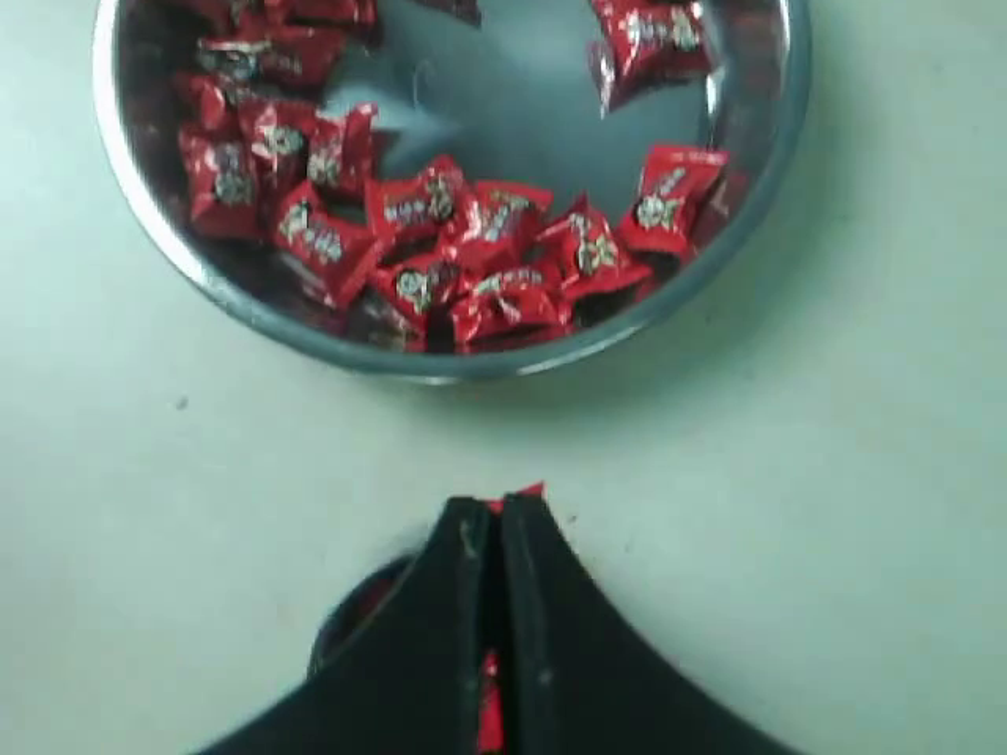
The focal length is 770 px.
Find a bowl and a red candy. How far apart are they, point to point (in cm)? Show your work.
Bowl: at (497, 95), depth ≈ 29.2 cm
Red candy: at (680, 176), depth ≈ 26.9 cm
Offset across the image ≈ 7.3 cm
Depth offset = 29.2 − 26.9 = 2.3 cm
Distance = √(offset across the image² + depth offset²) = √(7.3² + 2.3²) = 7.7 cm
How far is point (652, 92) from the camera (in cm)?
29.2
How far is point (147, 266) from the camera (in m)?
0.281
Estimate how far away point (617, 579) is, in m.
0.266
